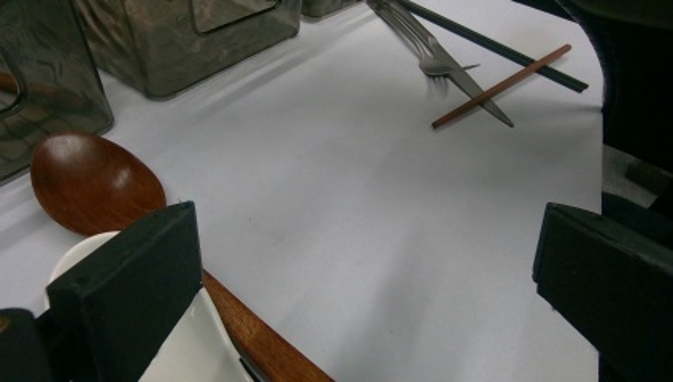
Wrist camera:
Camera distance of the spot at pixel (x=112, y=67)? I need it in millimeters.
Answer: 209
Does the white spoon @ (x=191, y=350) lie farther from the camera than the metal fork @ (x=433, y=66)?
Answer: Nope
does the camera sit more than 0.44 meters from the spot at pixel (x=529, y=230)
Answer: Nope
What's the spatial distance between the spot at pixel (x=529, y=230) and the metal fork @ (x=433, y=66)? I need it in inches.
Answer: 6.7
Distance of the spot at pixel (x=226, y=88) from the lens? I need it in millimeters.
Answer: 231
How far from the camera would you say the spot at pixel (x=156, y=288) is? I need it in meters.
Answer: 0.071
